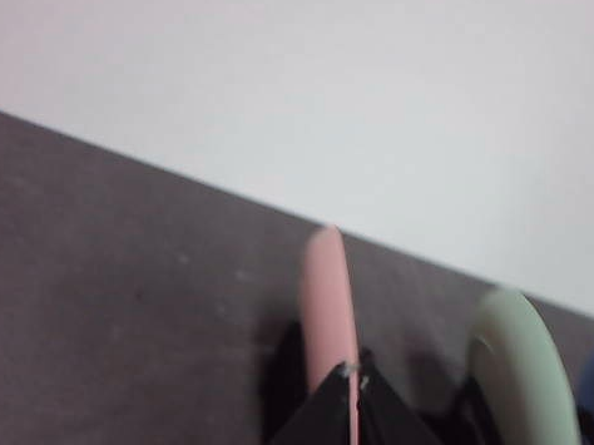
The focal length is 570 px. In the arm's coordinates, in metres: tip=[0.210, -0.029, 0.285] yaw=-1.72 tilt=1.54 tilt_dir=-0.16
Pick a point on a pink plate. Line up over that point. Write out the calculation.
Pink plate: at (328, 321)
Spot straight below the gripper: below the image
Gap right in the image ~ 0.022 m
Gap up in the image ~ 0.187 m
Image right, in the arm's axes = (cos(yaw), sin(yaw)) = (cos(-1.72), sin(-1.72)) = (-0.149, -0.989)
Image up, in the arm's axes = (-sin(yaw), cos(yaw)) = (0.989, -0.149)
Move = gap right * image right + gap up * image up = 0.022 * (-0.149, -0.989) + 0.187 * (0.989, -0.149) = (0.182, -0.050) m
Goal = tip + move = (0.210, -0.029) + (0.182, -0.050) = (0.392, -0.079) m
Length of the move = sqrt(0.182**2 + (-0.050)**2) = 0.189 m
Lined up already (within 0.02 m)? 0.189 >= 0.02, so no
